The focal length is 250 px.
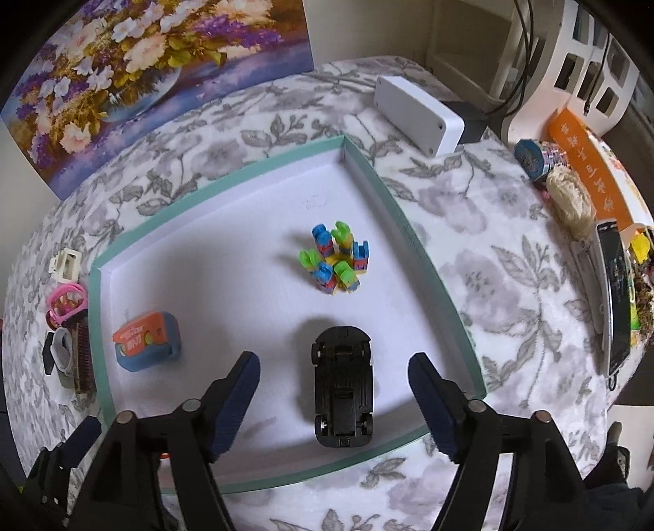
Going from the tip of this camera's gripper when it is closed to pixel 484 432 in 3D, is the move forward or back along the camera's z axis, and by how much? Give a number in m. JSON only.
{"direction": "back", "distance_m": 0.073}

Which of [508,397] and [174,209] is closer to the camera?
[508,397]

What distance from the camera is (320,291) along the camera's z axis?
0.600 ft

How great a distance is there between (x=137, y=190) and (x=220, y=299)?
0.22 meters

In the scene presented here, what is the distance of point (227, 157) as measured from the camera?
23.7 cm

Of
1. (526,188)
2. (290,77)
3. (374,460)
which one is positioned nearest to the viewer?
(374,460)

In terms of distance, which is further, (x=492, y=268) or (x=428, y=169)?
(x=428, y=169)

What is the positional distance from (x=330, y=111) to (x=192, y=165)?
0.18m

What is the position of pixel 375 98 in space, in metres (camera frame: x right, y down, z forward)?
(0.053, -0.230, 0.238)

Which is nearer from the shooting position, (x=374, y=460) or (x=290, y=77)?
(x=374, y=460)

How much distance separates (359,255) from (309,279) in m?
0.05

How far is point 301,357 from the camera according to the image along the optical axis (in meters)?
0.17

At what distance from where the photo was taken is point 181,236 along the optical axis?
20.7 centimetres

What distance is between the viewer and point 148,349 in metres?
0.16

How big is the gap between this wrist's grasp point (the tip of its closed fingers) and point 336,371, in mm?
18

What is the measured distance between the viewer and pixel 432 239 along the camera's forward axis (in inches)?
7.59

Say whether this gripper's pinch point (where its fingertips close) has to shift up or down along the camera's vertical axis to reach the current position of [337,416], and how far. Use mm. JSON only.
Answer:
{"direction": "down", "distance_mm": 38}

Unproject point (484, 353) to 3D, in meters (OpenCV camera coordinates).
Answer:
(0.117, 0.051, 0.162)

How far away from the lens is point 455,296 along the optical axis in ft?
0.58

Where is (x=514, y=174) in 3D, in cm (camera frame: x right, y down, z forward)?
(21.3, -13.2, 21.4)

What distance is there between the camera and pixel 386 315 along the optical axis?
0.573 feet

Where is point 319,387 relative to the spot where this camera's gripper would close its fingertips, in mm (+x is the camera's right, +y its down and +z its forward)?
(-8, 23, 12)

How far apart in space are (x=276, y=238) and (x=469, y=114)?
0.809 ft

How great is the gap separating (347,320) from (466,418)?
0.12 metres

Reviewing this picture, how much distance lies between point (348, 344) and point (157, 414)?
178 millimetres

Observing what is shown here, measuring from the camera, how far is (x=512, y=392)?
15.0 cm

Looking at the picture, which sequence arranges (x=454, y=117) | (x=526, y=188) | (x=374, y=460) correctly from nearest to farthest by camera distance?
(x=374, y=460), (x=454, y=117), (x=526, y=188)
